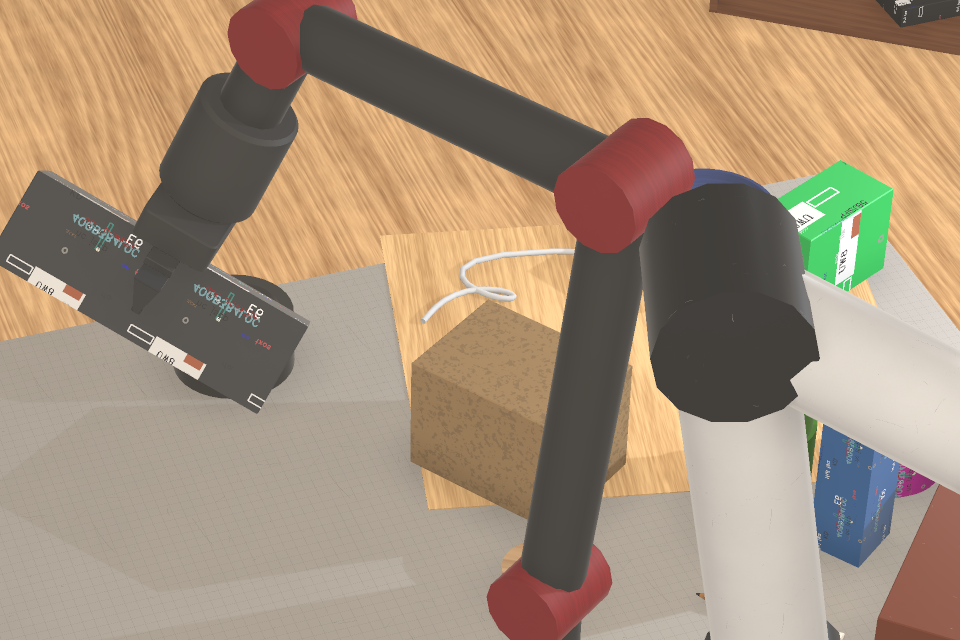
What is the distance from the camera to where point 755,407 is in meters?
1.637

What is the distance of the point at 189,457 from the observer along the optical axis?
2315 mm

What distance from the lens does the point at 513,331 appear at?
90.01 inches

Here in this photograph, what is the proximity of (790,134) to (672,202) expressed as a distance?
218.2 cm

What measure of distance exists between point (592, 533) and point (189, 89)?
6.478ft

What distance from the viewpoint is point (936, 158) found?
3790mm

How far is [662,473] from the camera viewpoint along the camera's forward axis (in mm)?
2311

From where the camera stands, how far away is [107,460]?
2310mm

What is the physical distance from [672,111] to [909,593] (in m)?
1.801

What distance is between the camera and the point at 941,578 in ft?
6.981

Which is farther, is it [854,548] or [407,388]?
[407,388]

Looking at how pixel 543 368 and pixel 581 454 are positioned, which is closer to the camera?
pixel 581 454

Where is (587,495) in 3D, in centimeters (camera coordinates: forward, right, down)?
(195.8, 6.9, 11.2)

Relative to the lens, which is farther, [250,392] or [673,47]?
[673,47]

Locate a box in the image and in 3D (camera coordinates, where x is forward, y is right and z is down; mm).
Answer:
(491, 405), at (2225, 8, 62)

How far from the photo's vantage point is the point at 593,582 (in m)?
2.035

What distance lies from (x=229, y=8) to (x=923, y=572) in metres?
2.079

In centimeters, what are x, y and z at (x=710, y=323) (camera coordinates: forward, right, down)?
(160.1, 12.1, 0.2)
